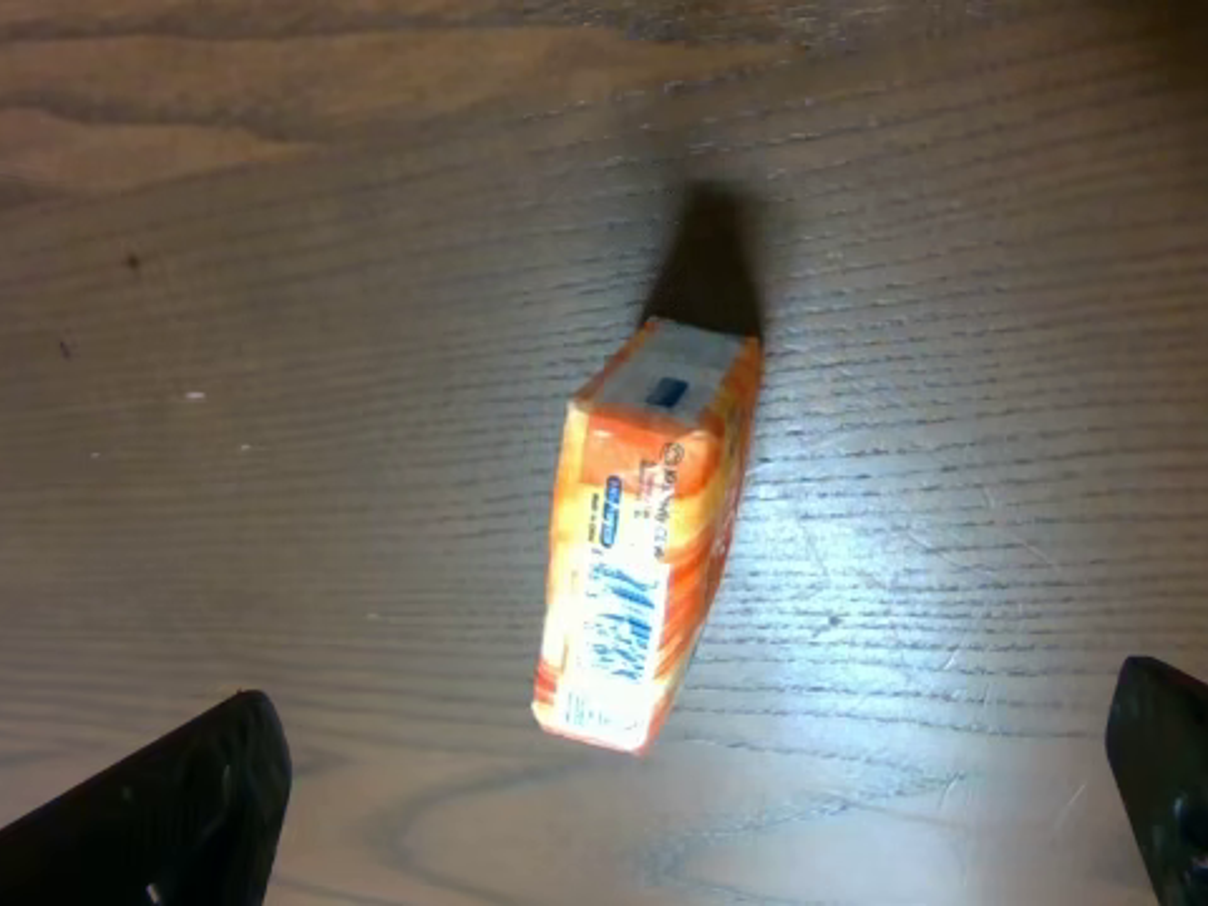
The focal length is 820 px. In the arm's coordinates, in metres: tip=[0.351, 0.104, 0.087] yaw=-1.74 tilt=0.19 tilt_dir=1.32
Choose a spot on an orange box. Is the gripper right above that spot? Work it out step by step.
Orange box: pixel (660, 416)
Where the gripper would land: (756, 461)
Error right in the image ≈ -0.013 m
Error up in the image ≈ 0.021 m
Image right, in the arm's axes = (cos(yaw), sin(yaw)) = (cos(-1.74), sin(-1.74)) = (-0.168, -0.986)
Image up, in the arm's axes = (-sin(yaw), cos(yaw)) = (0.986, -0.168)
Move = error right × image right + error up × image up = -0.013 × (-0.168, -0.986) + 0.021 × (0.986, -0.168) = (0.023, 0.009) m
Goal = tip + move = (0.351, 0.104) + (0.023, 0.009) = (0.374, 0.113) m
Distance to move = √(0.023² + 0.009²) = 0.025 m
Lined up (within 0.02 m)? 0.025 ≥ 0.02, so no
